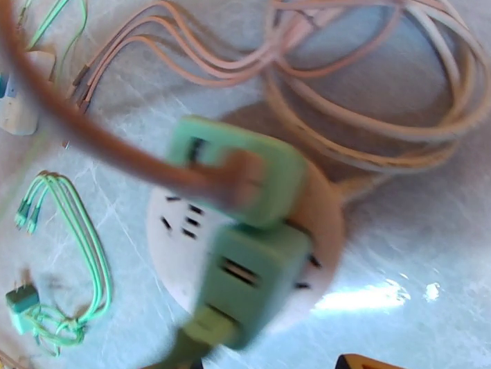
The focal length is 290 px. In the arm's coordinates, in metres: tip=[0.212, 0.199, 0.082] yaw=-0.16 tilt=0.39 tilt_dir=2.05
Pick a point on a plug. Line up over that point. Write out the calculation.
Plug: pixel (254, 268)
Where the gripper would land: (296, 301)
Gap right in the picture ≈ -0.006 m
Gap up in the picture ≈ 0.032 m
Picture right, in the arm's axes = (cos(yaw), sin(yaw)) = (cos(-0.16), sin(-0.16)) = (0.987, -0.159)
Picture up, in the arm's axes = (-sin(yaw), cos(yaw)) = (0.159, 0.987)
Move = gap right × picture right + gap up × picture up = -0.006 × (0.987, -0.159) + 0.032 × (0.159, 0.987) = (-0.001, 0.033) m
Goal = tip + move = (0.212, 0.199) + (-0.001, 0.033) = (0.211, 0.232) m
Distance to move = √((-0.001)² + 0.033²) = 0.033 m
Already lined up (within 0.02 m)? 0.033 ≥ 0.02, so no
